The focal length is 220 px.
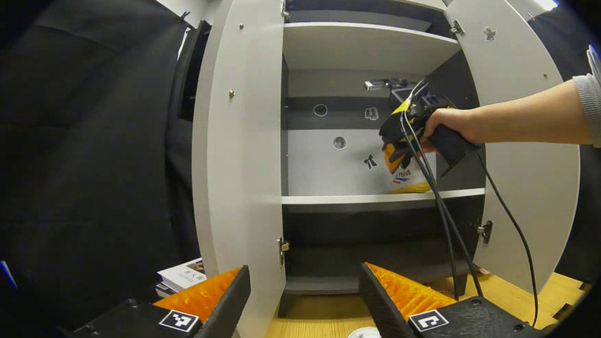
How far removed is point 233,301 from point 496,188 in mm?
517

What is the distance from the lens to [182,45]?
0.892m

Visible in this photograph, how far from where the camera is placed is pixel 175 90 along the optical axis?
0.856 meters

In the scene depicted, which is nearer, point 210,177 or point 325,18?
point 210,177

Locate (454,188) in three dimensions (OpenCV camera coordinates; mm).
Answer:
(451, 62, 528)

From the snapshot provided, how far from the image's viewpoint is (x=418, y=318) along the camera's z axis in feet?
0.201

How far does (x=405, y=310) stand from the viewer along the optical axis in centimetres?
7.5

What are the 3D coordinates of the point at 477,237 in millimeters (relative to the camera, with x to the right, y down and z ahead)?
(422, 185, 375)

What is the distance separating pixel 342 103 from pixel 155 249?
3.050ft

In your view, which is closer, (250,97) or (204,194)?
(204,194)

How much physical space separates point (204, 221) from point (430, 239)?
651 millimetres

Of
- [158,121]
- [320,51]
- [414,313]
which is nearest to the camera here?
[414,313]

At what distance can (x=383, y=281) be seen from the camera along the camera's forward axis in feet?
0.364

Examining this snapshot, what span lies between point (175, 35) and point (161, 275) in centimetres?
122.9

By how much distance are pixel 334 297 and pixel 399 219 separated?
33.0 cm

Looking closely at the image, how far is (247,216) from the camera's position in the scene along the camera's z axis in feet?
0.767

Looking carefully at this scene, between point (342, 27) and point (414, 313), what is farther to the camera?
point (342, 27)

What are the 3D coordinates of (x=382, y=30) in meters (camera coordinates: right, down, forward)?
(0.204, -0.407, 0.429)

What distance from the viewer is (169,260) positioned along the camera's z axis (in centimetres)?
72.4

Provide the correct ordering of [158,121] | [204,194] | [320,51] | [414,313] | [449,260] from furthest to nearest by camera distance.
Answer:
[158,121], [320,51], [449,260], [204,194], [414,313]

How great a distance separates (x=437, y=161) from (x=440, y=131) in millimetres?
431

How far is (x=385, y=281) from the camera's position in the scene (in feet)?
0.363

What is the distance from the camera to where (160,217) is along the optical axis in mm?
727
